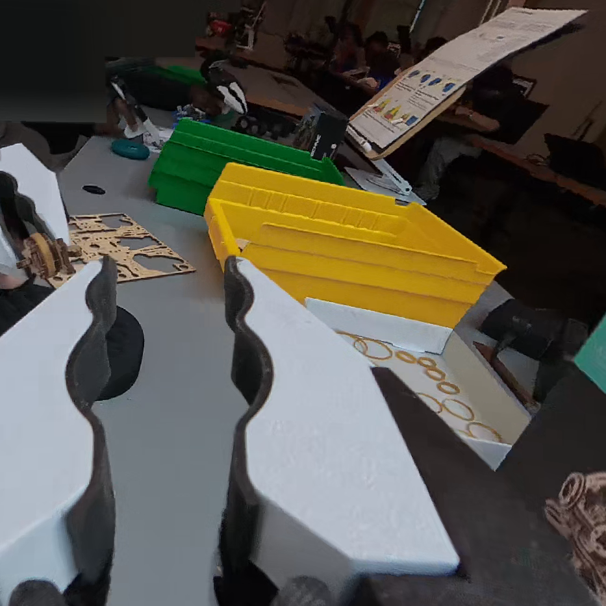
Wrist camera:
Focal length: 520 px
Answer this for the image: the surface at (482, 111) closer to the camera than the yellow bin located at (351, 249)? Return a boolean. False
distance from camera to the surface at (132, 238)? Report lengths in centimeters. 63 cm
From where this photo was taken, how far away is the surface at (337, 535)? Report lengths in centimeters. 7 cm
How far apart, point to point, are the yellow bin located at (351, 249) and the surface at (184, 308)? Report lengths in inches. 7 in
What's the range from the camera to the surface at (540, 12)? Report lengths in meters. 1.30 m
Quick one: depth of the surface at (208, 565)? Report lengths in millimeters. 290 mm
